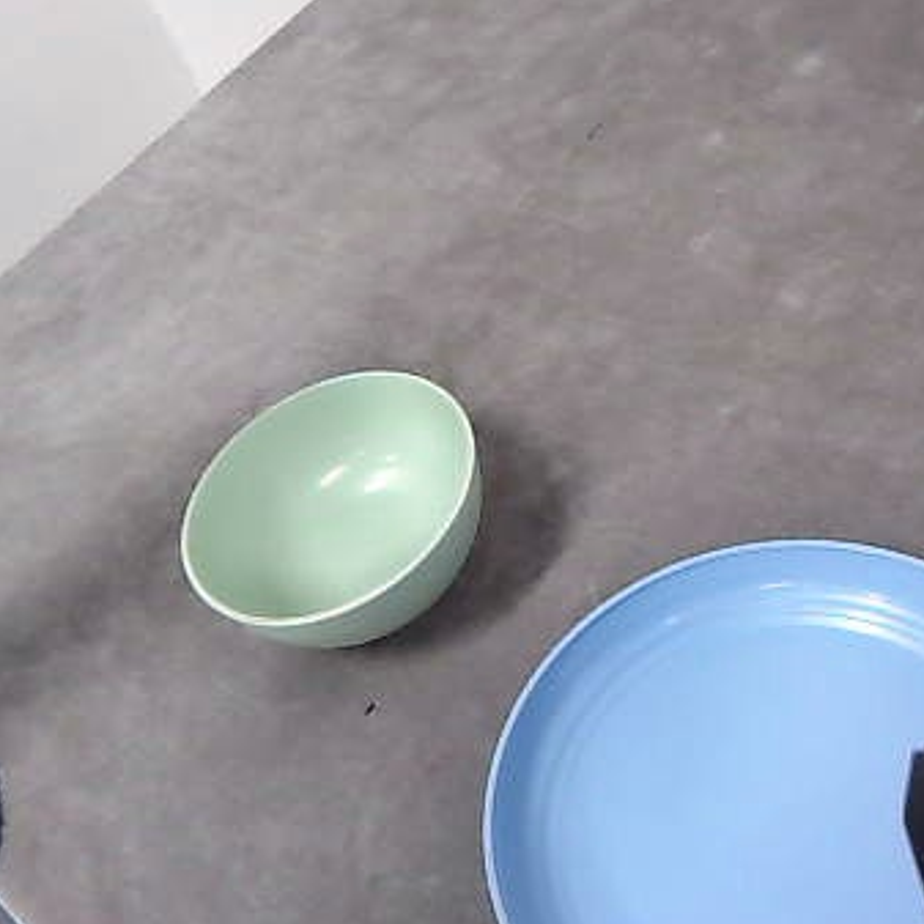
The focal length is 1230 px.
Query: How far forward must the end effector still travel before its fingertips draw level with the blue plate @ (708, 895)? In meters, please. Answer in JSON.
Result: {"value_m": 0.227}
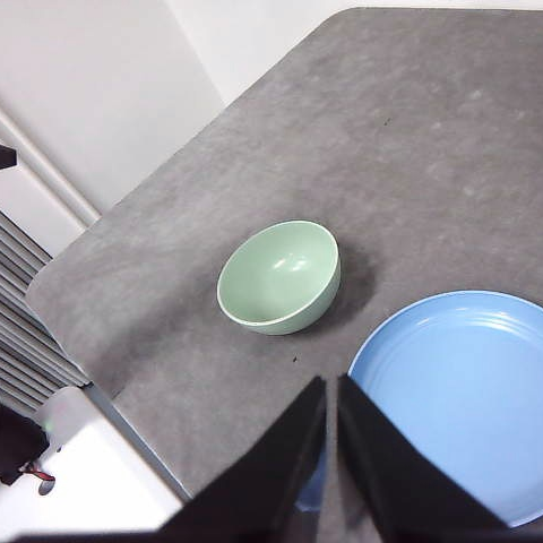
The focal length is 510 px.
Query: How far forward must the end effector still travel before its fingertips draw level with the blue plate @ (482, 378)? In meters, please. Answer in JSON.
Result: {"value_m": 0.258}
